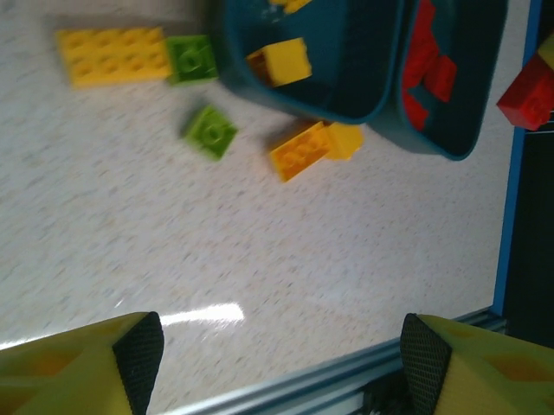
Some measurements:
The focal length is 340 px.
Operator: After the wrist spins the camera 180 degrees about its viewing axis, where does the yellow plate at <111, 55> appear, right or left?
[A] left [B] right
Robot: B
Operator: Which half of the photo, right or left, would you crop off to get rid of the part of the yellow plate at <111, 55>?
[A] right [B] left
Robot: B
